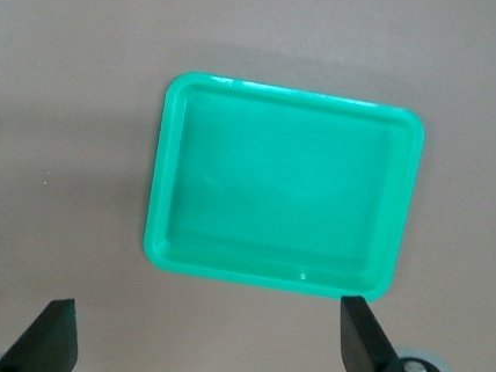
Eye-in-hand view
How far away from the fingertips is the green tray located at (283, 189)?
Options: 449 millimetres | 863 millimetres
=> 449 millimetres
